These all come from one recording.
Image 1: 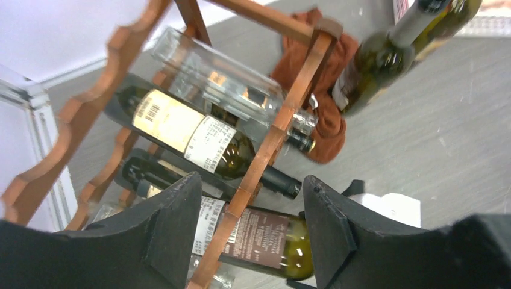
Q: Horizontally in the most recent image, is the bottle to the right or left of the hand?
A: right
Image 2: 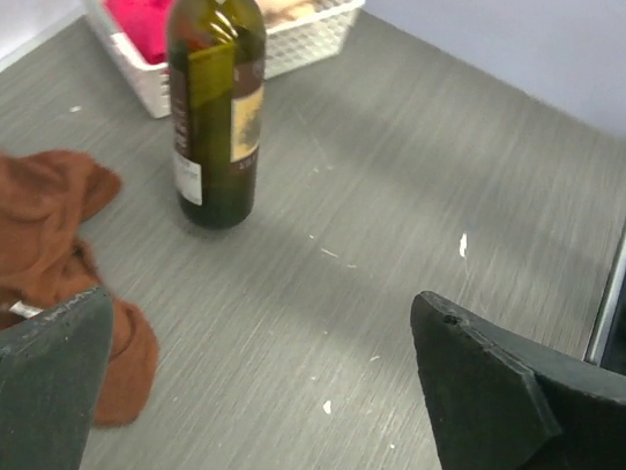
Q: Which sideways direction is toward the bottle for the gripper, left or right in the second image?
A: left
